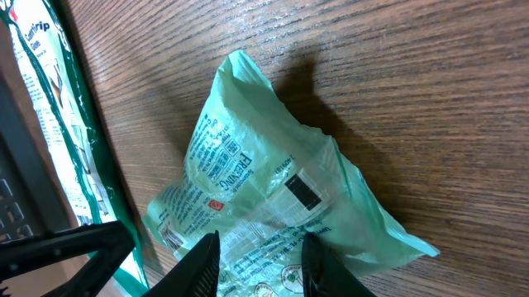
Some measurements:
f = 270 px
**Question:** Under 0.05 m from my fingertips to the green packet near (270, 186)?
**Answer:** Yes.

